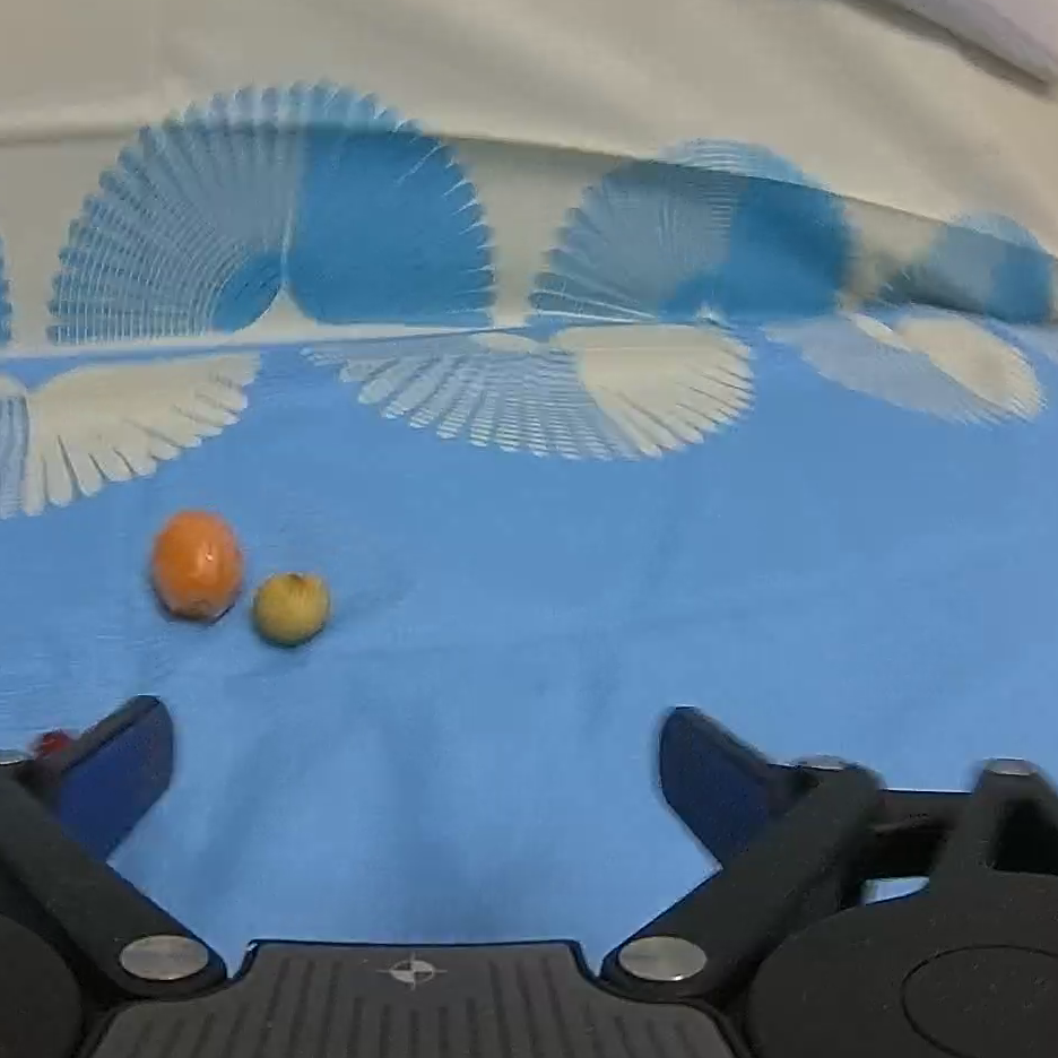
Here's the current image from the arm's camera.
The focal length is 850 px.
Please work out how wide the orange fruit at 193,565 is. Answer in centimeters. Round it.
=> About 4 cm.
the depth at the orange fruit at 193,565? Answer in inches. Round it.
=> It's roughly 12 in from the lens.
